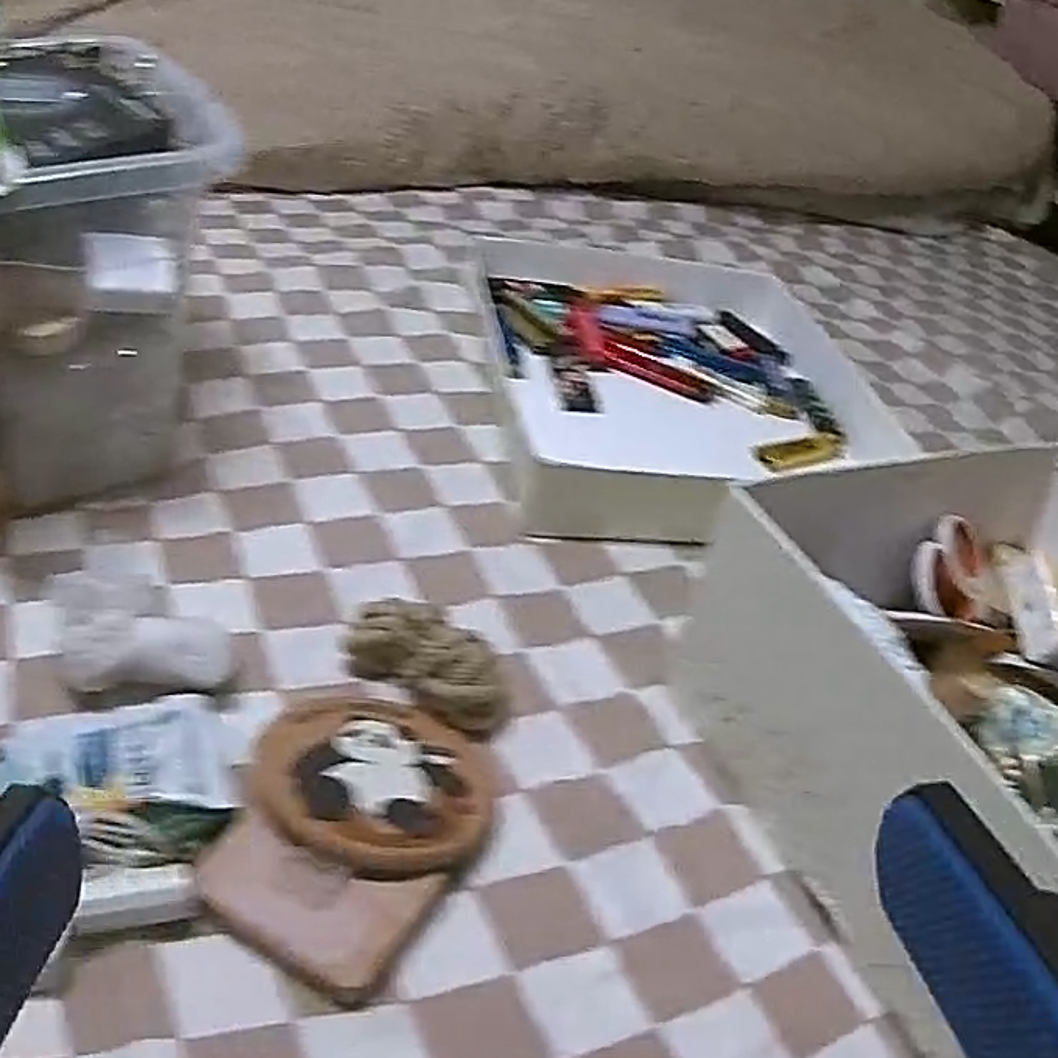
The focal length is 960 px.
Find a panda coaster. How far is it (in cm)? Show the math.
Location: (371, 784)
Endpoints: (263, 730), (485, 838)
Apparent span = sqrt((485 - 263)**2 + (838 - 730)**2) = 247 px
Real span ~ 9.6 cm
Depth = focal length * real span / apparent span = 960 * 9.6 / 247 = 37.3 cm
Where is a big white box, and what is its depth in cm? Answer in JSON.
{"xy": [597, 496], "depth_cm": 51.3}
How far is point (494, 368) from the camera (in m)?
0.61
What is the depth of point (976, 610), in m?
0.46
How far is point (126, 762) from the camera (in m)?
0.33
